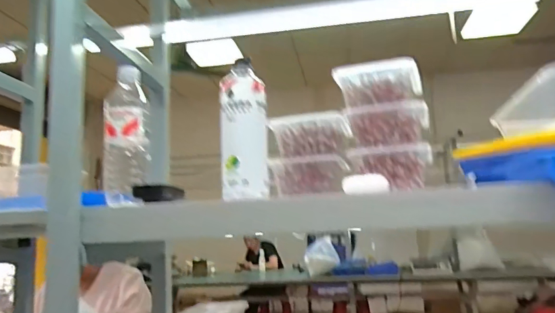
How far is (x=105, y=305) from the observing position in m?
1.526

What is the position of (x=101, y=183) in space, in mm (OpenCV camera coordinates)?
(-272, 41, 697)

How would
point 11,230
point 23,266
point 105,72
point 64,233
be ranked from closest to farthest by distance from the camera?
1. point 64,233
2. point 105,72
3. point 11,230
4. point 23,266

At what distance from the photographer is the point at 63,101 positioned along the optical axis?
642 millimetres

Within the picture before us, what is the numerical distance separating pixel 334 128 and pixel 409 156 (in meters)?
0.121

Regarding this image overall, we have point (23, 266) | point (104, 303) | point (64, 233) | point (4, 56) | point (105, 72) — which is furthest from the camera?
point (104, 303)

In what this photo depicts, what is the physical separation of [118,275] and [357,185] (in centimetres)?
123.8

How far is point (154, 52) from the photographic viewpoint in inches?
38.97

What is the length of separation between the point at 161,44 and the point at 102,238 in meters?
0.503

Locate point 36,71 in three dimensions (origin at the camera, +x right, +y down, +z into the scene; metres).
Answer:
(-0.569, -0.200, 1.065)

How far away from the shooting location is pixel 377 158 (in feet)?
2.226

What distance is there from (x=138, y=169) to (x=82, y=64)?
6.87 inches

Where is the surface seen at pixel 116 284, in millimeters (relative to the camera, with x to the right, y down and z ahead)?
(-561, 448, 1577)

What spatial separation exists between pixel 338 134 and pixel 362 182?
0.113 m

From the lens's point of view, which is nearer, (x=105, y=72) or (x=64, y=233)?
(x=64, y=233)

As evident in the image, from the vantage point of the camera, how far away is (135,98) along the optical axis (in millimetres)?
769

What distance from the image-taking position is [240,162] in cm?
62.6

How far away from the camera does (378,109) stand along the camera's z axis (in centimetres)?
67.7

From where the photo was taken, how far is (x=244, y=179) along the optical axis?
62.4cm

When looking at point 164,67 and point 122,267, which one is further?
point 122,267

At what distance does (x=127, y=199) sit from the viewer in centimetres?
73.1

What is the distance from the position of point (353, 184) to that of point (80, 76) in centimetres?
42.2

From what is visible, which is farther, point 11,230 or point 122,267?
point 122,267
